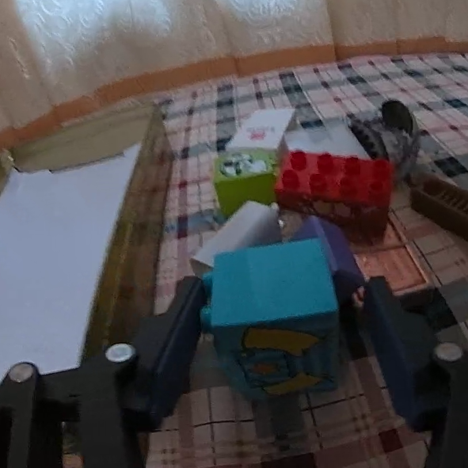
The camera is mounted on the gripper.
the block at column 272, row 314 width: 3.8 centimeters
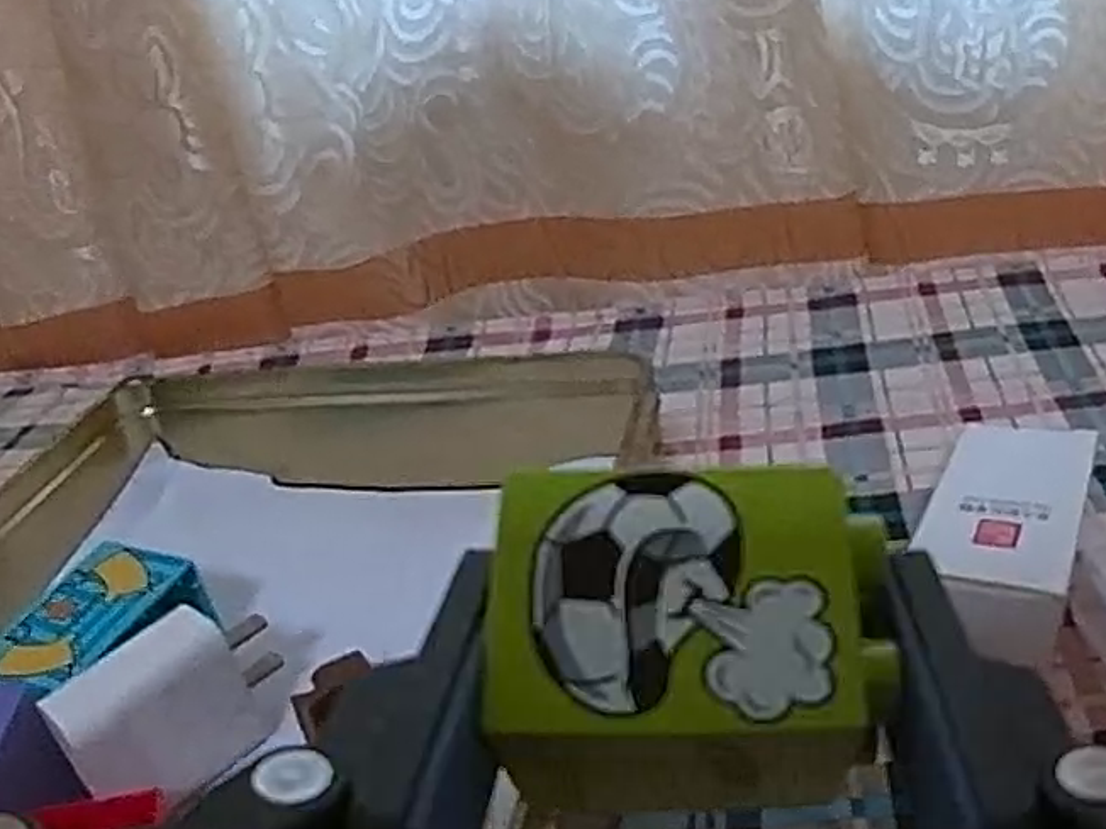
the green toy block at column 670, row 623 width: 3.8 centimeters
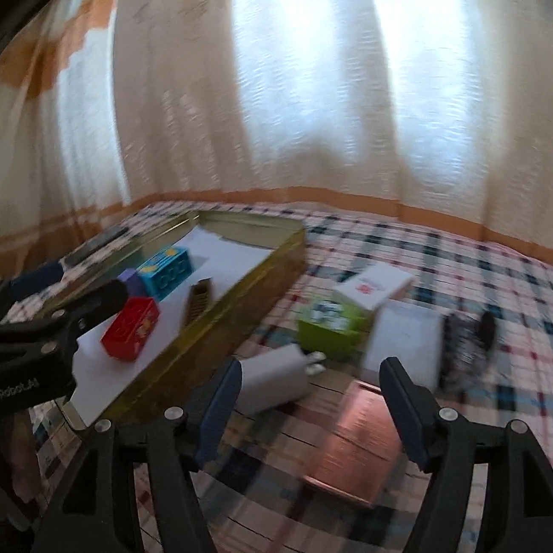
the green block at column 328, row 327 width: 4.6 centimeters
